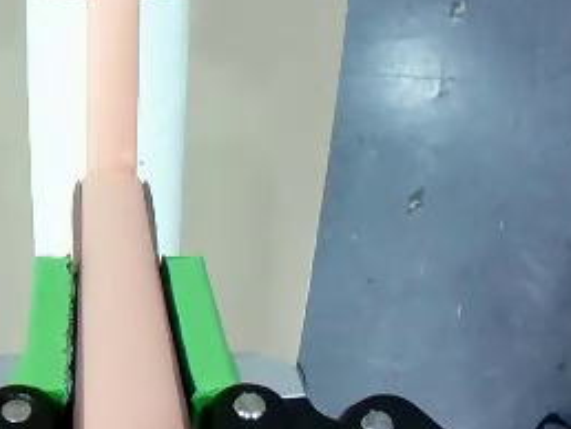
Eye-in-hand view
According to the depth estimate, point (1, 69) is 35 centimetres from the camera.
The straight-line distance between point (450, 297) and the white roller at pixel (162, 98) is 140 centimetres.
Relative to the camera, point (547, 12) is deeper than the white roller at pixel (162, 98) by 114 centimetres.
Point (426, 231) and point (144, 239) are 137 centimetres apart.
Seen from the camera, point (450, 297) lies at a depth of 155 centimetres.
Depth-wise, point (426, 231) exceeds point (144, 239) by 134 centimetres.
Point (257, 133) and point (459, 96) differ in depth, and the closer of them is point (257, 133).
